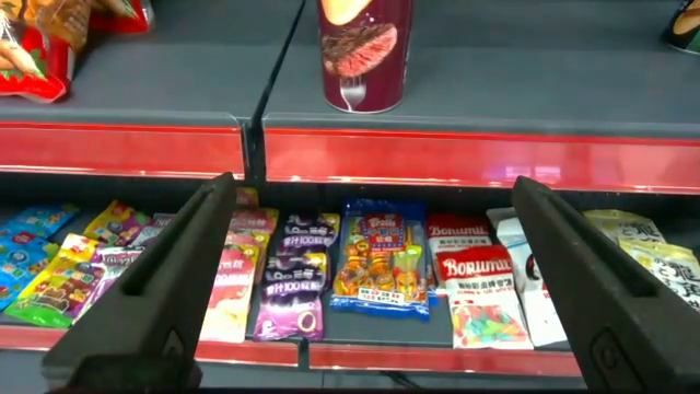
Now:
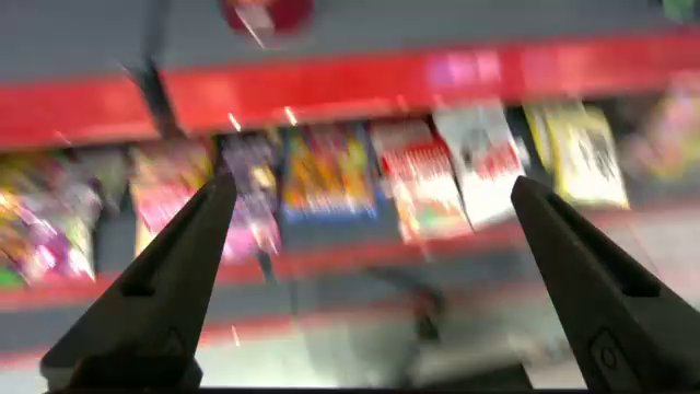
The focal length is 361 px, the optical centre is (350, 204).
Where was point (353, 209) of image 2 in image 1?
[402, 301]
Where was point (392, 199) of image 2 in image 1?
[445, 300]
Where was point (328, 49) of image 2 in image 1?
[409, 124]
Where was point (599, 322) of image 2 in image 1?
on the gripper
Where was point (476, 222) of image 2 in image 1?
[538, 340]
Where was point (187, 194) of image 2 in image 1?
[242, 264]
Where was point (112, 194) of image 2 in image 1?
hidden
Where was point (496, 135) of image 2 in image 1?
hidden
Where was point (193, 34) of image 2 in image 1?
[292, 104]
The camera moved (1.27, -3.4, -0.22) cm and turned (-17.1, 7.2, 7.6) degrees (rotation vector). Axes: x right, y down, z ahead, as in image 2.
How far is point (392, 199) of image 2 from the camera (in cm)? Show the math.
Same point in image 1: (445, 300)
Lens distortion: small
Without the rotation = (445, 300) rotated by (17.1, -7.2, -7.6) degrees = (400, 180)
Shift in y = 180 - 199 = -19 px
Pixels from centre = 180 - 204 = -24 px
Depth = (focal length * move down - pixels from centre * move ahead) / shift = (361 * (-3.4) - (-24) * (-0.22)) / (-19) = (-1227.4 - 5.28) / (-19) = -1232.68 / (-19) = 64.9 cm
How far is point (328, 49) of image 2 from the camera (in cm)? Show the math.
Same point in image 1: (409, 124)
Lens distortion: small
Without the rotation = (409, 124) rotated by (17.1, -7.2, -7.6) degrees = (347, -4)
Shift in y = -4 - 49 = -53 px
Pixels from centre = -4 - 204 = -208 px
Depth = (focal length * move down - pixels from centre * move ahead) / shift = (361 * (-3.4) - (-208) * (-0.22)) / (-53) = (-1227.4 - 45.76) / (-53) = -1273.16 / (-53) = 24.0 cm
